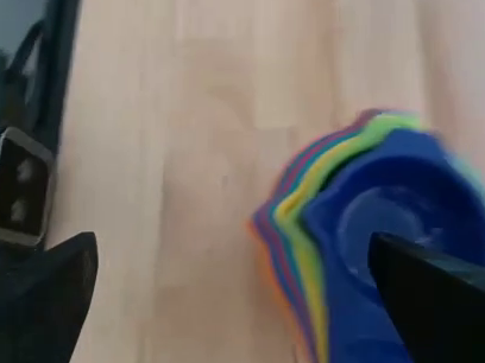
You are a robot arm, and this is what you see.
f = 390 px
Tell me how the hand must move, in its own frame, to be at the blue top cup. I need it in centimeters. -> Right 5.5 cm, then up 0.6 cm, then forward 2.3 cm
